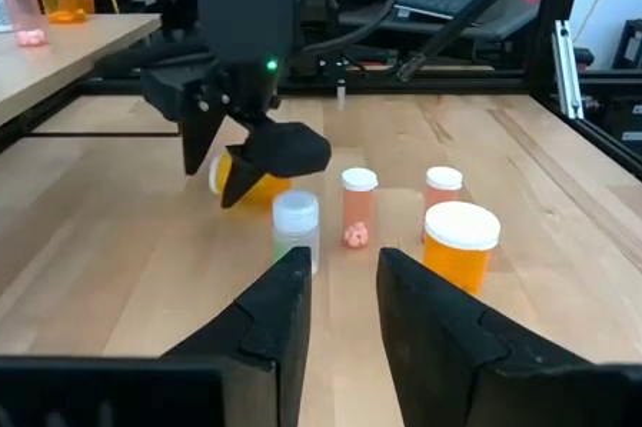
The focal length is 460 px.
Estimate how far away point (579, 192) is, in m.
0.443
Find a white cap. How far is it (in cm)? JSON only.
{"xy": [461, 223], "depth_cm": 28.4}
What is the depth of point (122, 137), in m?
0.552
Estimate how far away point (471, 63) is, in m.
0.762
